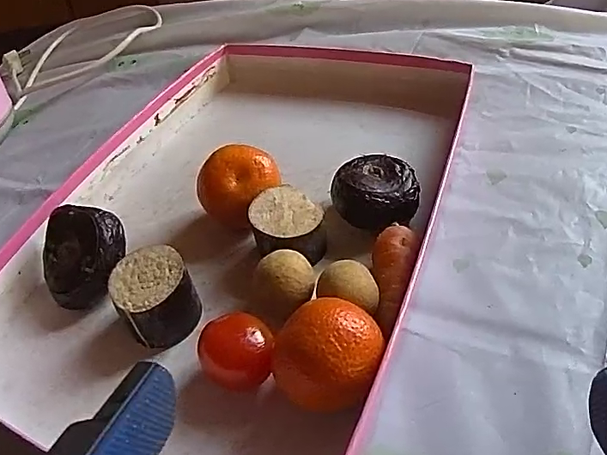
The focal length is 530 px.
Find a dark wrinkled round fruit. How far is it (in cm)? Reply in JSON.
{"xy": [373, 191], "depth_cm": 23.8}
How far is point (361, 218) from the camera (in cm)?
24.1
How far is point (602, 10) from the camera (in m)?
0.681
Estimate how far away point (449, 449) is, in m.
0.168
